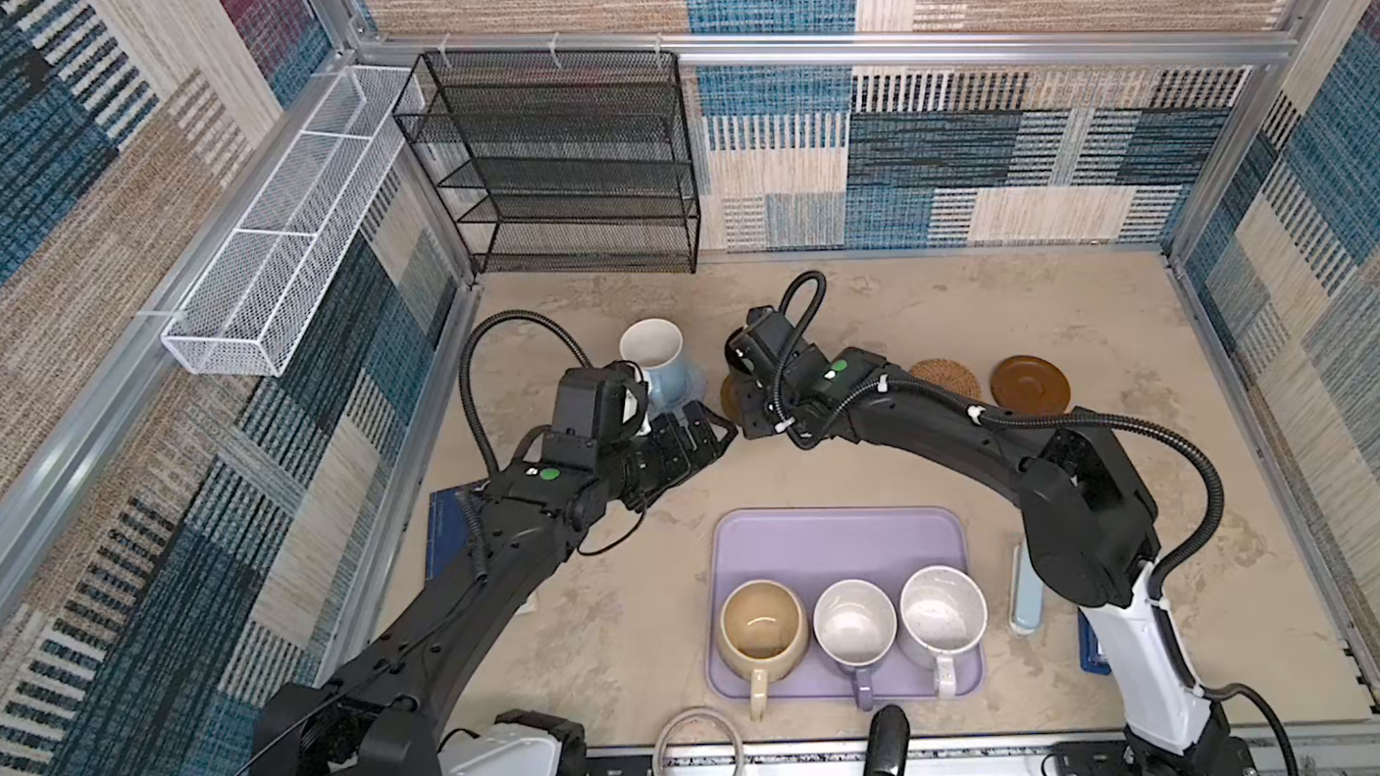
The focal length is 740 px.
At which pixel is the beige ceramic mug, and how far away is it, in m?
(764, 625), 0.850 m
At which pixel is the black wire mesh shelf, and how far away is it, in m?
(546, 160), 1.119 m
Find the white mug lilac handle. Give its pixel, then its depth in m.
(862, 680), 0.760 m
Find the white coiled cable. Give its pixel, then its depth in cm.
(684, 712), 77.7 cm
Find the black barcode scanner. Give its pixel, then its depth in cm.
(886, 742), 73.0 cm
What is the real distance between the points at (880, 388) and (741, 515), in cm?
36.2
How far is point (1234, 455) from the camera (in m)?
1.001
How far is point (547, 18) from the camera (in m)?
0.941
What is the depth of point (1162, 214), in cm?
121.8
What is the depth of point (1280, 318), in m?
1.025
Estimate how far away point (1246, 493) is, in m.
0.964
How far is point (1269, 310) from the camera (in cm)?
104.5
